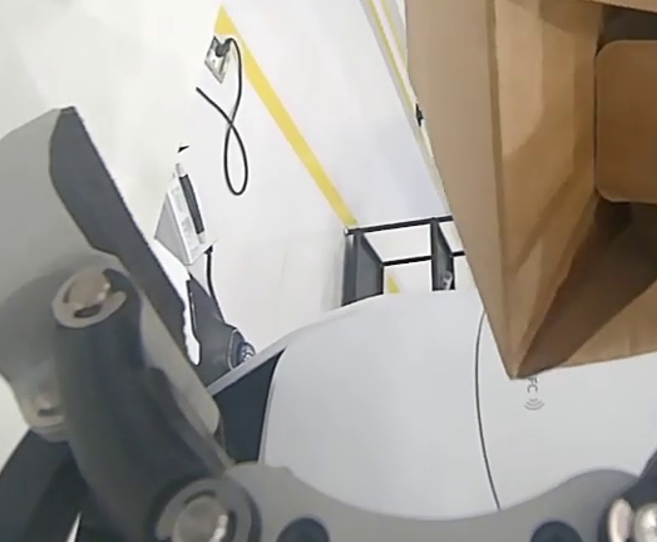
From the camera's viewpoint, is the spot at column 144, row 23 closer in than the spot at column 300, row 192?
yes
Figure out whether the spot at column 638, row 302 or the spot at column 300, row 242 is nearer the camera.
spot at column 638, row 302
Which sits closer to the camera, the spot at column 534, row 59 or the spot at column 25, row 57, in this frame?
spot at column 534, row 59
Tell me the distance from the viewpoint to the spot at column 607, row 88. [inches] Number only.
3.9
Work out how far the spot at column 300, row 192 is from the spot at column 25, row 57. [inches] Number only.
74.8
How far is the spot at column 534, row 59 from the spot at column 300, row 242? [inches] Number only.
82.2
